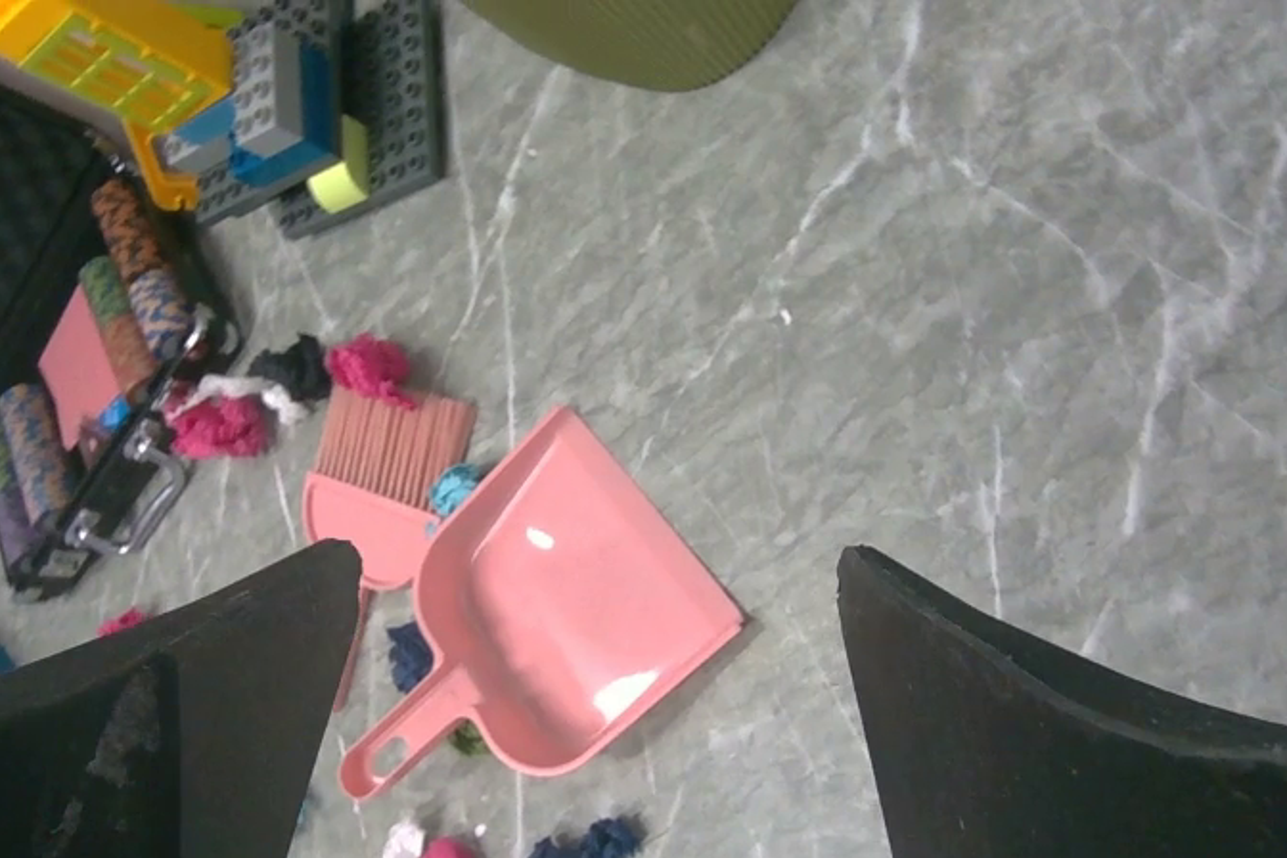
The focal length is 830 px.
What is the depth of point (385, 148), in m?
0.500
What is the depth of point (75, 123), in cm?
61.4
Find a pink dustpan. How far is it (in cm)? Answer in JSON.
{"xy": [577, 611], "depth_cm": 40.1}
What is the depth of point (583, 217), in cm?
43.1
